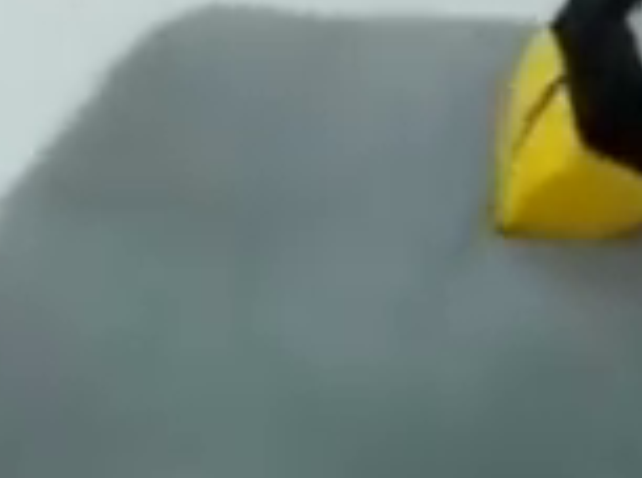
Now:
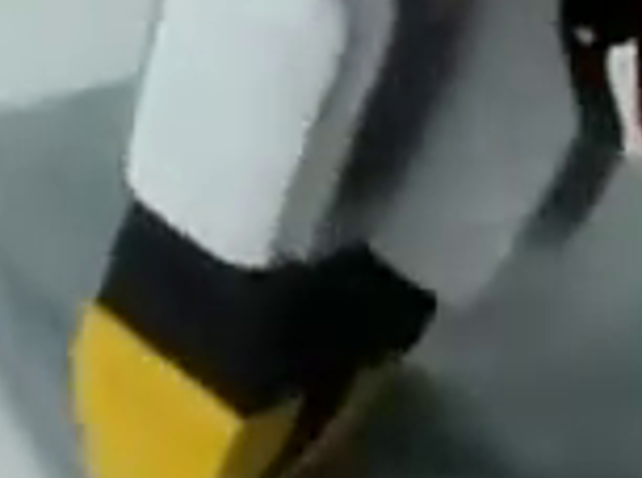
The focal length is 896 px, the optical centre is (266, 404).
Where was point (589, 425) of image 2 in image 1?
out of view
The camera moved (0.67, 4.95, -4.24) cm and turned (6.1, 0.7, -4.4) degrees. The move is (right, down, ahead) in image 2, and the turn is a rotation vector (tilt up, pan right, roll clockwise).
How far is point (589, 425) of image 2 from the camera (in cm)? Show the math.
Match in image 1: out of view, so can't triangulate
Depth by eye: about 17.6 cm
